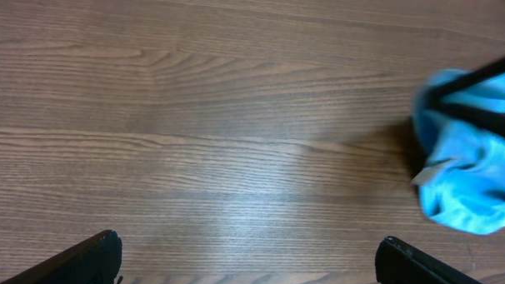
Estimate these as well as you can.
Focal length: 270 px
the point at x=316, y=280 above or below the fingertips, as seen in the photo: below
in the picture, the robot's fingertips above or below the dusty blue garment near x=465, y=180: below
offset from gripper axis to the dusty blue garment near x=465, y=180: 27.2 cm right; 11.1 cm down
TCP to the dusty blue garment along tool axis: 21.9 cm
